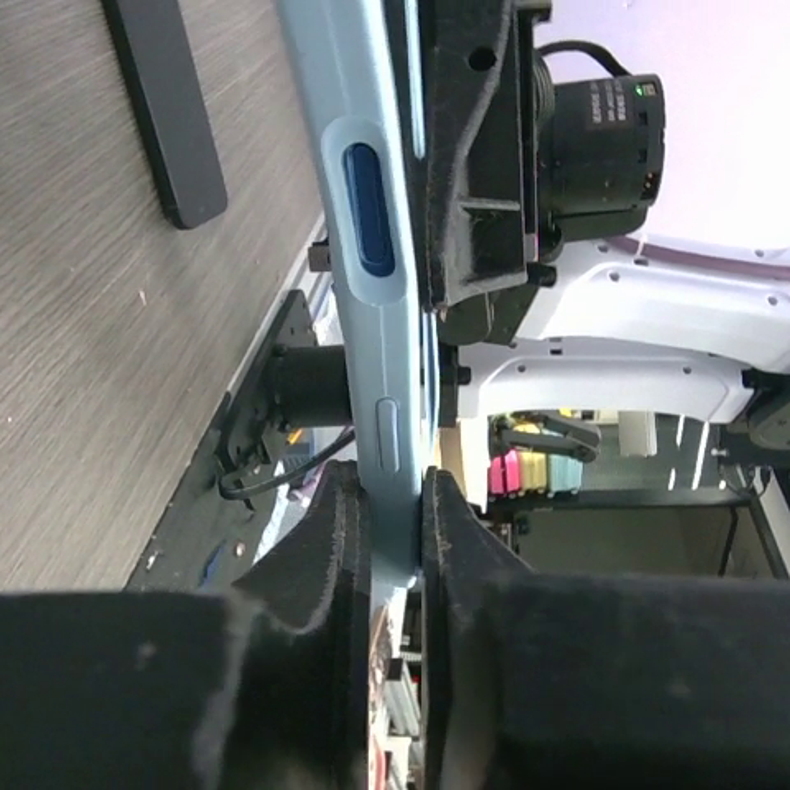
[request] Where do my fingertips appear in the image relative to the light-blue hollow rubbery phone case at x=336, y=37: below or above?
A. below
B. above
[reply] A
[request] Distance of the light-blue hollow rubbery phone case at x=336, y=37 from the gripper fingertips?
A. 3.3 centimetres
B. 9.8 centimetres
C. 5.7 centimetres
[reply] B
